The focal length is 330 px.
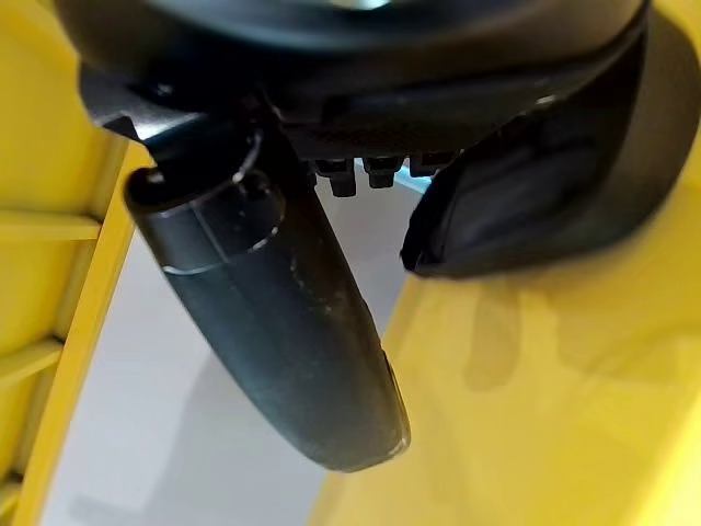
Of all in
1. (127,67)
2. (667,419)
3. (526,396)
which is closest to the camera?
(127,67)

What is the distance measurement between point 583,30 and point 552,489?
16.7cm

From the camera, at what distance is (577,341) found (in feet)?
0.501

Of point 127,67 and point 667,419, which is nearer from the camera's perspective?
point 127,67

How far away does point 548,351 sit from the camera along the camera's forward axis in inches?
6.48

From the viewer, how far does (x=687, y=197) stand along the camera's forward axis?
0.128 meters

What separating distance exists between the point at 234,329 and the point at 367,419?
0.041 m

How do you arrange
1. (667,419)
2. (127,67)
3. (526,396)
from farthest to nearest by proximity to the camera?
(526,396), (667,419), (127,67)

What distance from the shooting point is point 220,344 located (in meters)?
0.063

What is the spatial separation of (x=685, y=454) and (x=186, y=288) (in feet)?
0.522

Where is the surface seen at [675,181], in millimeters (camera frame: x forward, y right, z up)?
(134, 133, 38)

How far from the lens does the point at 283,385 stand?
68mm

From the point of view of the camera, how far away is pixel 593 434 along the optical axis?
0.135 metres

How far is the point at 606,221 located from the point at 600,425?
0.085 metres

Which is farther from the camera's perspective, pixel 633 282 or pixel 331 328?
pixel 633 282

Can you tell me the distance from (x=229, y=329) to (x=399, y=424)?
0.184ft

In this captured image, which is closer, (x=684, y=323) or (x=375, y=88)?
(x=375, y=88)

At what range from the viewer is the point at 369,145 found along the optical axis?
74 mm

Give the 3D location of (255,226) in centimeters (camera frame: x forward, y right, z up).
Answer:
(5.5, -1.6, 0.8)

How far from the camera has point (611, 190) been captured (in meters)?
0.139

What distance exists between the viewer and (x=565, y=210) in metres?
0.152

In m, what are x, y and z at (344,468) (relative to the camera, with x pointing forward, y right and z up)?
(0.091, -0.001, -0.054)
